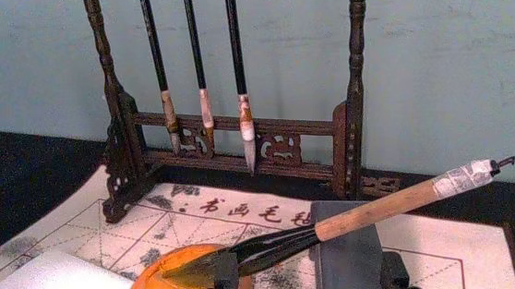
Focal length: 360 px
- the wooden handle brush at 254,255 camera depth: 9.1 inches.
